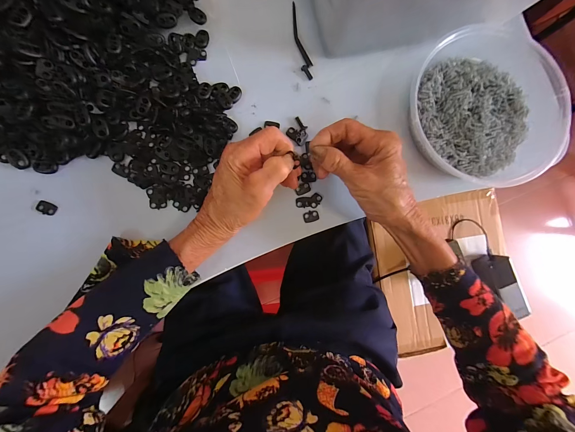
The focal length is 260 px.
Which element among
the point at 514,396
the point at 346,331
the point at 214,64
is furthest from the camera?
the point at 346,331

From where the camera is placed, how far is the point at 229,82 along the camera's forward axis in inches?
12.35

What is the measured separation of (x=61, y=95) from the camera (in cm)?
26.0

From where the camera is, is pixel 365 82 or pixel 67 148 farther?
pixel 365 82

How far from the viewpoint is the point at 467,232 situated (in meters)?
0.59

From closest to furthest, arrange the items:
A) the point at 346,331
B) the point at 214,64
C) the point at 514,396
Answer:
1. the point at 514,396
2. the point at 214,64
3. the point at 346,331

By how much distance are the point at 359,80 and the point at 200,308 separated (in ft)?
1.36

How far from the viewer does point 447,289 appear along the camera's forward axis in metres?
0.27

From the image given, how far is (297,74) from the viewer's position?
1.070ft

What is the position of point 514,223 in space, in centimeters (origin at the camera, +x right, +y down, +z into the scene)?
(124.8, 4.0, 144.5)

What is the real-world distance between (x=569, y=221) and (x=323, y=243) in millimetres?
1419

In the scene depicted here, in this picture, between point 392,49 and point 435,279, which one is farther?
point 392,49

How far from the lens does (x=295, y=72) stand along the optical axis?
326 millimetres

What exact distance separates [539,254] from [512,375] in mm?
1725

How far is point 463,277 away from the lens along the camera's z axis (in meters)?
0.26

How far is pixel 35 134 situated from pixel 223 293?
321 millimetres

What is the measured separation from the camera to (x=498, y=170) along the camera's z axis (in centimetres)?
33.1

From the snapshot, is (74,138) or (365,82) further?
(365,82)

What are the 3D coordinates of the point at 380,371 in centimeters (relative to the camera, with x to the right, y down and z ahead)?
(14.7, 24.7, 41.8)

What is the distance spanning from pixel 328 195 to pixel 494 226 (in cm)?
51.1

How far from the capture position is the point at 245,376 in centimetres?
33.2

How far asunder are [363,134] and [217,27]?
227 mm

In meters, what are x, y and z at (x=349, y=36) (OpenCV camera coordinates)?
(0.074, -0.215, 0.315)
